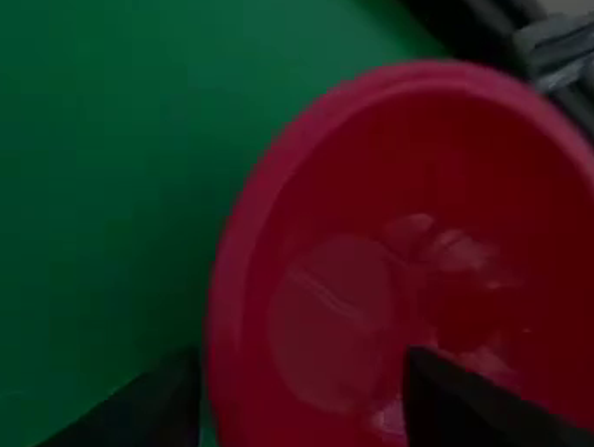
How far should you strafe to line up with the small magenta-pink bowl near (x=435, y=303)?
1.5 inches to the right, roughly.
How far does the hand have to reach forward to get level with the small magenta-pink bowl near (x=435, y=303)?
1.6 inches ahead.
